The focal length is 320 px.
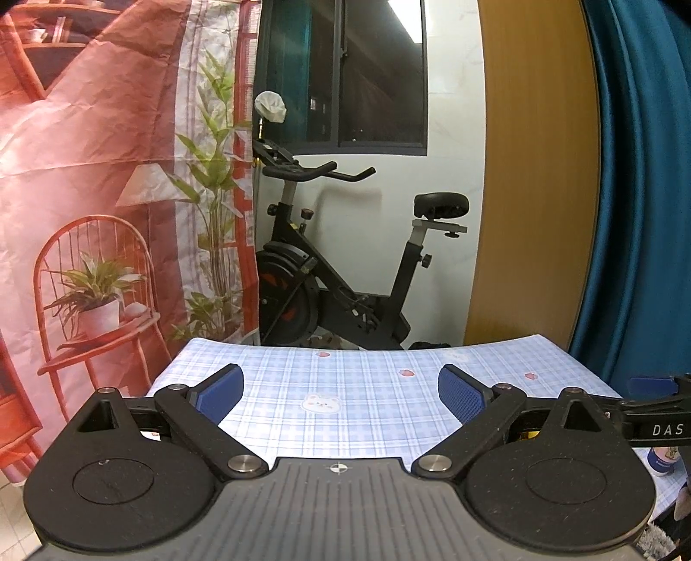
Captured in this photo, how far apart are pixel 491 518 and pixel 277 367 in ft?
2.008

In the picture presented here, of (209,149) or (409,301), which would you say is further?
(409,301)

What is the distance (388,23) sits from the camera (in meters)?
1.256

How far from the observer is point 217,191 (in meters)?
1.073

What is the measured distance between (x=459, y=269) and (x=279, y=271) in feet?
2.671

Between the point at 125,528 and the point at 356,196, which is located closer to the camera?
the point at 125,528

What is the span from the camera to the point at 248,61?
1030 mm

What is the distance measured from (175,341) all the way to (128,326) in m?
0.209

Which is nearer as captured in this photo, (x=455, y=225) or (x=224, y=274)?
(x=455, y=225)

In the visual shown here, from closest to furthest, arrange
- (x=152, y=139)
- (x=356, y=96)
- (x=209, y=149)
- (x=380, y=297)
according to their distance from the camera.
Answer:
(x=152, y=139) → (x=209, y=149) → (x=380, y=297) → (x=356, y=96)

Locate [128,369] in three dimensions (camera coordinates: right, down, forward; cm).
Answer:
(-65.7, 24.4, 83.1)

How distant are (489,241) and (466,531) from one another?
813mm

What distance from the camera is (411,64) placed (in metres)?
1.297

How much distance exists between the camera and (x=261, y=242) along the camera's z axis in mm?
1671

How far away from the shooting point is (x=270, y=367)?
618 millimetres

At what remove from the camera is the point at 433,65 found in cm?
115.8

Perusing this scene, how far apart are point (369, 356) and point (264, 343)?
3.249ft

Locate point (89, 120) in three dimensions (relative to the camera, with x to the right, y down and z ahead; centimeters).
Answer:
(-65.4, -44.7, 56.3)

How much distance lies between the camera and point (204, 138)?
96.2 centimetres

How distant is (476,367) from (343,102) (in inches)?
58.17

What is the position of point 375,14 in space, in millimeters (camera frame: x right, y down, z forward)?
(193, -1491, 1258)

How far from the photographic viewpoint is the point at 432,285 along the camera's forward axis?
4.846ft

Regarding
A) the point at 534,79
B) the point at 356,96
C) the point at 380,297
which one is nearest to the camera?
the point at 534,79
